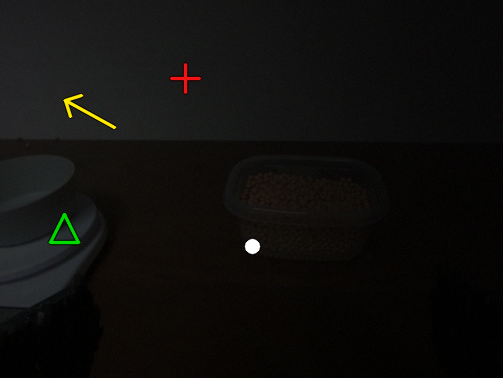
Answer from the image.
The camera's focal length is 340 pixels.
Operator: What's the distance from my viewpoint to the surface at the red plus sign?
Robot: 57.9 cm
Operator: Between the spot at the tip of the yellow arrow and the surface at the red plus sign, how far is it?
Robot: 23.2 cm
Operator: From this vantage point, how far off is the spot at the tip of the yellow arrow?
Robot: 61.8 cm
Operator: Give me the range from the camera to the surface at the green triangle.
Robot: 34.8 cm
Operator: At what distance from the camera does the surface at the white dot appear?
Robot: 35.4 cm
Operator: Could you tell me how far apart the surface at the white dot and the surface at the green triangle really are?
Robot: 19.3 cm
